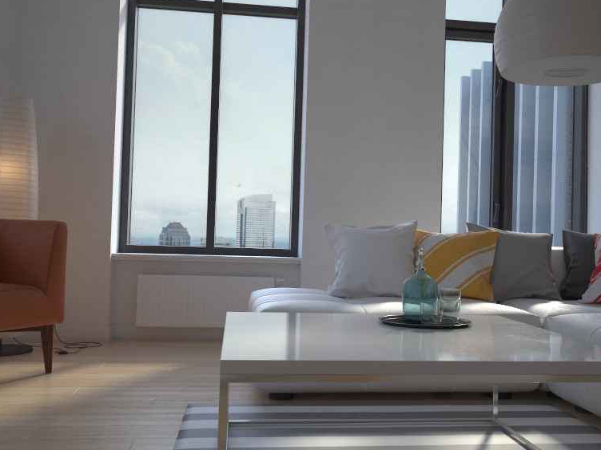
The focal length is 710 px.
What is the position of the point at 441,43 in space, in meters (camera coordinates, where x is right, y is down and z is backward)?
(1.03, -1.33, -5.11)

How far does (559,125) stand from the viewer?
5.67m

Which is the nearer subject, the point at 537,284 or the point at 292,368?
the point at 292,368

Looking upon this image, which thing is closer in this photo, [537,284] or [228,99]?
[537,284]

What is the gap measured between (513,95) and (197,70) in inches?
97.3

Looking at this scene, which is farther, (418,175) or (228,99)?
(228,99)

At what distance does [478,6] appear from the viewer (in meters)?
5.63

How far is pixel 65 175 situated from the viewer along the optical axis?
4.86 meters

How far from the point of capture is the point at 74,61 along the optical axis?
192 inches

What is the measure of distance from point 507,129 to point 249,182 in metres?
2.06

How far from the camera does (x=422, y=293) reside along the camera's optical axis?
2.52m

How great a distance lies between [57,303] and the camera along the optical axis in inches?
148

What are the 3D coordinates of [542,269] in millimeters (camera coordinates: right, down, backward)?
(1364, 251, -3931)

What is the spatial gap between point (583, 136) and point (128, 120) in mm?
3528

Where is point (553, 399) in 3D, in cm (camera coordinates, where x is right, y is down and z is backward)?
(121, 84, -334)

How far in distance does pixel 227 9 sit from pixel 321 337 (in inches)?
153

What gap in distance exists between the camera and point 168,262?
5061mm

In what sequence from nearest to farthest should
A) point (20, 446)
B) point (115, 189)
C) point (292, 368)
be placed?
point (292, 368)
point (20, 446)
point (115, 189)

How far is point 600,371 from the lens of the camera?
5.71ft

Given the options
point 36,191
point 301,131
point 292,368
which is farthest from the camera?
point 301,131

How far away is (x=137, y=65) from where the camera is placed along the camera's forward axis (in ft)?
17.6

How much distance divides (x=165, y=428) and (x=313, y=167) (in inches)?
104

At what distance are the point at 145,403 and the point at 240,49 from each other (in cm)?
315
